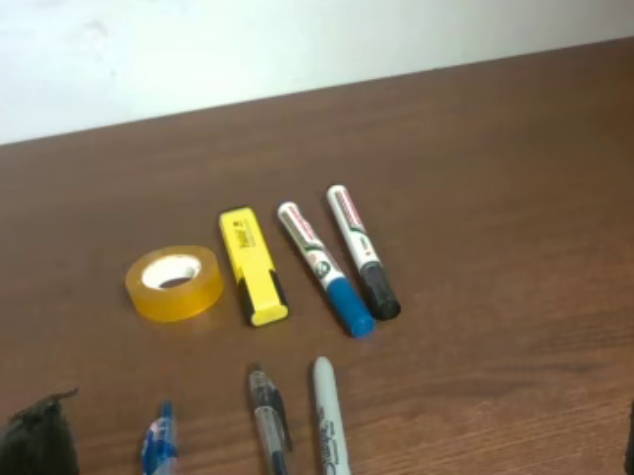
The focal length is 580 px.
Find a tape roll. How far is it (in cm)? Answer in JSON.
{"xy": [182, 267], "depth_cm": 36.8}
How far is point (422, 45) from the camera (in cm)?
62.2
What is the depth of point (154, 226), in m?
0.43
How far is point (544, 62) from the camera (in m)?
0.64
